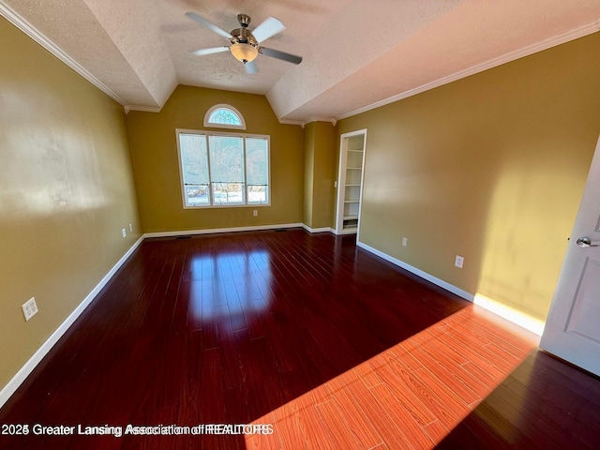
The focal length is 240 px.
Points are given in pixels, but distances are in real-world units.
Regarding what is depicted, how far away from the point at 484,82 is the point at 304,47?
1971 mm

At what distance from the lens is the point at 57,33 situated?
1.84 metres

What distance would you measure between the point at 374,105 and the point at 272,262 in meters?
2.93

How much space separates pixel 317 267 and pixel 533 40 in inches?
120

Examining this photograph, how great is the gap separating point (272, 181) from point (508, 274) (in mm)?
4244

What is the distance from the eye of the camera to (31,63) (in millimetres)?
1800

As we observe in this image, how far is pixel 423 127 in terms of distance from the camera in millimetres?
2979

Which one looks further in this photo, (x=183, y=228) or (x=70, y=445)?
(x=183, y=228)

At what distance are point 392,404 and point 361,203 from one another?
3230mm

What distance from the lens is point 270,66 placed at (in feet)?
11.3

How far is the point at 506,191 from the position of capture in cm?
221

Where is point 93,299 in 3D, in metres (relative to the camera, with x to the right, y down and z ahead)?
(-2.23, 0.81, 2.55)

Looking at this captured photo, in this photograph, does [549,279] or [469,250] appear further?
[469,250]

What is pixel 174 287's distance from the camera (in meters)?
2.81

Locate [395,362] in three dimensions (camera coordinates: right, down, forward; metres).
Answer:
(0.71, 1.03, 1.77)

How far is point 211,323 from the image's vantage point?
217 centimetres

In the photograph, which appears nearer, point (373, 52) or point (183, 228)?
point (373, 52)

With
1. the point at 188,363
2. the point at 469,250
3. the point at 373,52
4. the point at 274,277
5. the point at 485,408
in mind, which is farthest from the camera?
the point at 274,277

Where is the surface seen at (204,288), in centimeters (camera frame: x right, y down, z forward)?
(-113, 75, 280)

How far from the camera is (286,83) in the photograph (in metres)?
3.85

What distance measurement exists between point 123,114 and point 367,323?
192 inches

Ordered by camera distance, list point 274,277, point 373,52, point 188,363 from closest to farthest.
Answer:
point 188,363 → point 373,52 → point 274,277

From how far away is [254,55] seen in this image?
2365mm
